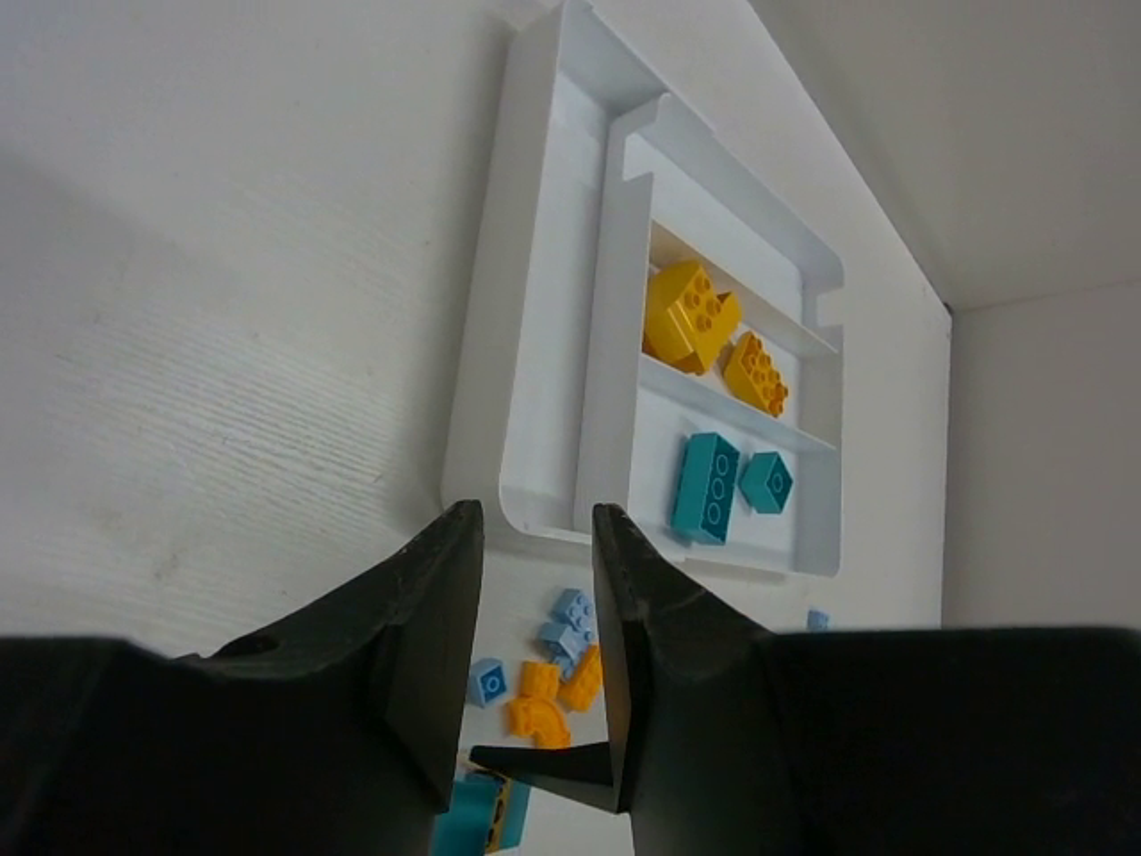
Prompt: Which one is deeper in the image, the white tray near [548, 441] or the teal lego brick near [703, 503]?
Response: The teal lego brick is the more distant one.

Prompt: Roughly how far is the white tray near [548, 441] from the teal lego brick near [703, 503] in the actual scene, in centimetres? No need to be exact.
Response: It's about 11 cm.

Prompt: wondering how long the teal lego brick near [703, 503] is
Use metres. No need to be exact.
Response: It's 0.07 m long.

